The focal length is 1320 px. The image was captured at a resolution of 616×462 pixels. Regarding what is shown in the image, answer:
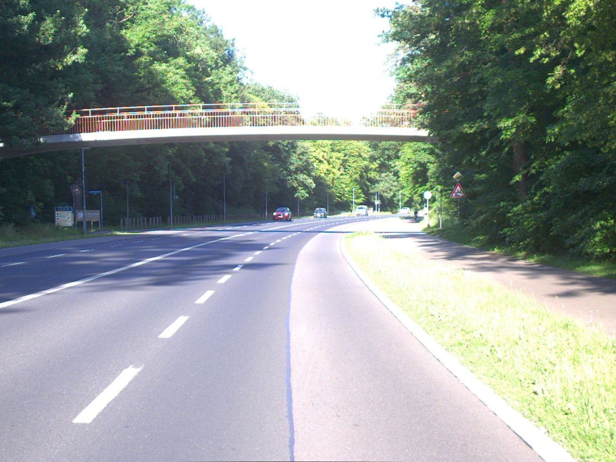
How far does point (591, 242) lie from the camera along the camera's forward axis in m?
33.1

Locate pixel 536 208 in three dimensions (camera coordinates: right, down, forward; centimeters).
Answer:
(695, -67, 4028)

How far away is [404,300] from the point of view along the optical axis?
71.8ft

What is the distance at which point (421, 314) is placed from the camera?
18901 millimetres

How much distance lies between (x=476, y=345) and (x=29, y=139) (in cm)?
5964

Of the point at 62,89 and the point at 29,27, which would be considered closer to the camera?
the point at 29,27

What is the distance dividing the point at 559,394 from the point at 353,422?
2115mm

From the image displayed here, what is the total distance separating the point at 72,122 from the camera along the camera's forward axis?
6773 cm

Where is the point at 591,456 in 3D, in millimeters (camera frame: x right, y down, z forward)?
(1752, 1381, 8181)

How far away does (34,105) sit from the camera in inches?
2663

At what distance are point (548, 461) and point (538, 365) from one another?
4499mm

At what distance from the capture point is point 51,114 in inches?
2667

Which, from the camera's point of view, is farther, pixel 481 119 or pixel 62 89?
pixel 62 89

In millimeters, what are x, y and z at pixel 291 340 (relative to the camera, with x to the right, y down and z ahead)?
(-187, 1220, 14827)

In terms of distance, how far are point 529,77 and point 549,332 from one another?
65.9ft

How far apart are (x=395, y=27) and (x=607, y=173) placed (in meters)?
14.1

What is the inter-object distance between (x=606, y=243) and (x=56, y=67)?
142 feet

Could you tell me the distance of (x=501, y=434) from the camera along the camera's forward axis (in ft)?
29.6

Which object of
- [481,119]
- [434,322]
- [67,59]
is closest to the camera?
[434,322]

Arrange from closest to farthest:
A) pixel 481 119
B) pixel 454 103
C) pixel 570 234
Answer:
pixel 570 234 → pixel 481 119 → pixel 454 103

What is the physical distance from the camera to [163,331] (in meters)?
15.6

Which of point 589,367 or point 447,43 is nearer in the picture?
point 589,367

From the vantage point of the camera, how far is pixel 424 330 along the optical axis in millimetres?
16528
